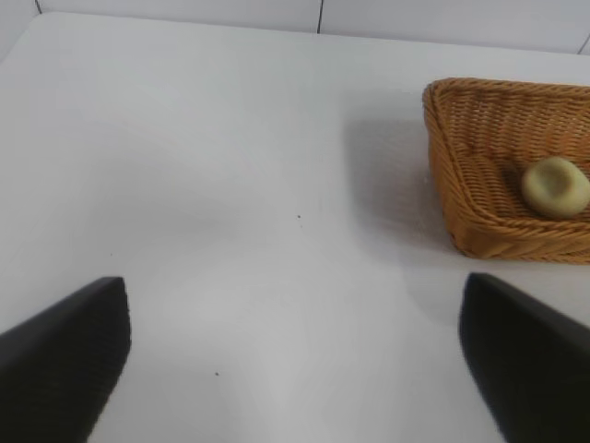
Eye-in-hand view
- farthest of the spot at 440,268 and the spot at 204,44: The spot at 204,44
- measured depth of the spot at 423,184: 516mm
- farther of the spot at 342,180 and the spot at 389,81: The spot at 389,81
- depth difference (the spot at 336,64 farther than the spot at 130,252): 215mm
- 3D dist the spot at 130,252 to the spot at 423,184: 306mm
